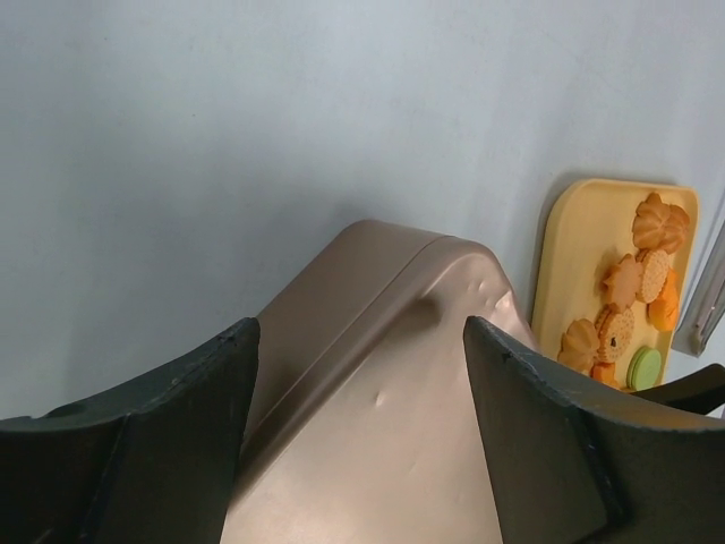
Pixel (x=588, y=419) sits 7 cm from the camera.
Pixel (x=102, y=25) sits 13 cm from the camera.
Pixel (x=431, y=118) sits 21 cm from the camera.
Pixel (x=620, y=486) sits 6 cm from the camera.
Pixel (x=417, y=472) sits 16 cm from the camera.
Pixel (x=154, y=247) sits 15 cm from the camera.
